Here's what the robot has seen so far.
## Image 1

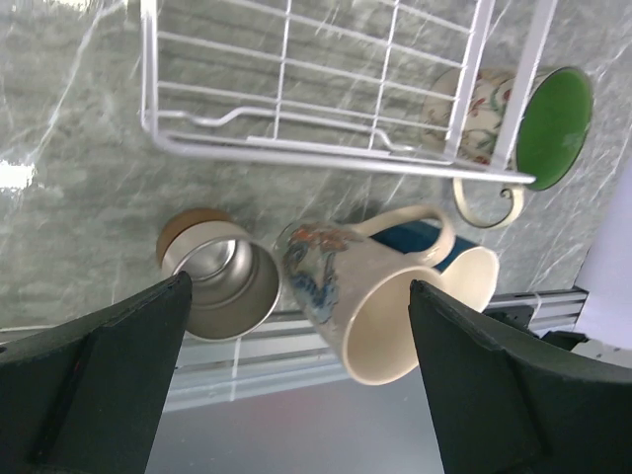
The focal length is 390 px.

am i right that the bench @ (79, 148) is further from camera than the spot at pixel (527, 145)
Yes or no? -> No
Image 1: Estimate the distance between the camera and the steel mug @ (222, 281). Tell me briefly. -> 31.5 centimetres from the camera.
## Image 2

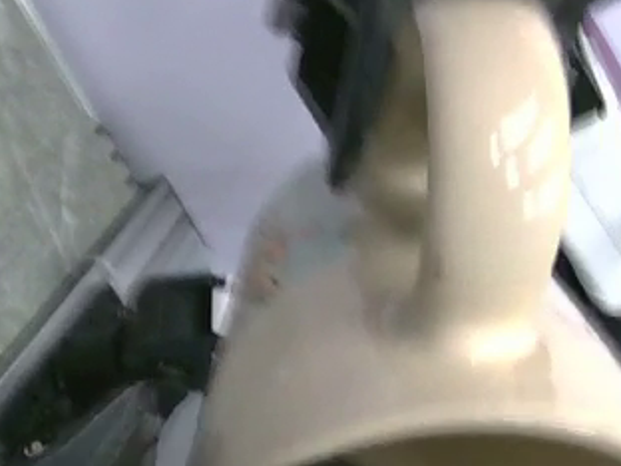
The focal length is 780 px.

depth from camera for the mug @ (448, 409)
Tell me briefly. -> 10.1 centimetres from the camera.
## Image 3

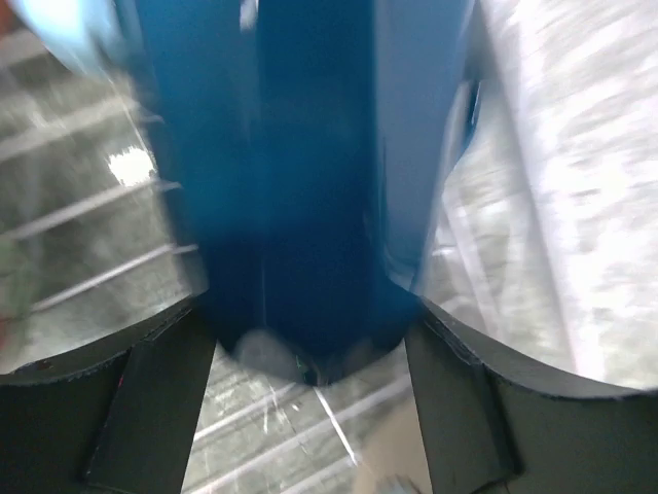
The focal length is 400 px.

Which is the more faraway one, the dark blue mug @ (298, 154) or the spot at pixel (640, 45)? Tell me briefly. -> The spot at pixel (640, 45) is more distant.
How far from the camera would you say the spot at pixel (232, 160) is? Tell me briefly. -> Around 10.6 centimetres.
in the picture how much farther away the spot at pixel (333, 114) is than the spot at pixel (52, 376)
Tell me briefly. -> by 3.6 centimetres
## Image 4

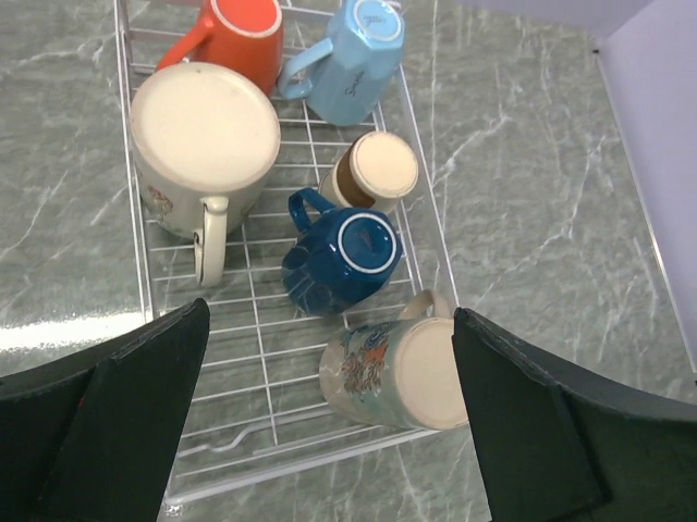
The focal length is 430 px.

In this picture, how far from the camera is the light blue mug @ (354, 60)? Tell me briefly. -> The light blue mug @ (354, 60) sits about 38.4 centimetres away.
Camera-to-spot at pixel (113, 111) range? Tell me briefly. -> That's 42.9 centimetres.
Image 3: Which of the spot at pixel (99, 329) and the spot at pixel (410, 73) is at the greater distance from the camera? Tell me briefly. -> I think the spot at pixel (99, 329).
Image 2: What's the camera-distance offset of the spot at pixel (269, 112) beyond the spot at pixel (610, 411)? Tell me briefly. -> About 68.1 centimetres.
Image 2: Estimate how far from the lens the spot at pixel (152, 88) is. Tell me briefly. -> Around 79.4 centimetres.
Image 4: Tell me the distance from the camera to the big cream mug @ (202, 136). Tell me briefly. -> Somewhere near 29.2 centimetres.
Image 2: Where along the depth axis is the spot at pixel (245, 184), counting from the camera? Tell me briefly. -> Approximately 82.7 centimetres.
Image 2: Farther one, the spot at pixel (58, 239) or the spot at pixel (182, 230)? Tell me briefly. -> The spot at pixel (182, 230) is more distant.
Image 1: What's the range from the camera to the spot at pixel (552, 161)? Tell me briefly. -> 35.7 centimetres or so.
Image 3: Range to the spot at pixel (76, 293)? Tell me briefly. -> The camera is 18.8 centimetres from the spot at pixel (76, 293).
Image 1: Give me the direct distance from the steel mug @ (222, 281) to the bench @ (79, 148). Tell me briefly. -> Approximately 13.9 centimetres.
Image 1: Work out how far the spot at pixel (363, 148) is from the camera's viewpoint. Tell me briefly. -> Roughly 36.5 centimetres from the viewpoint.
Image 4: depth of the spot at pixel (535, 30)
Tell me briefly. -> Maybe 71.0 centimetres.
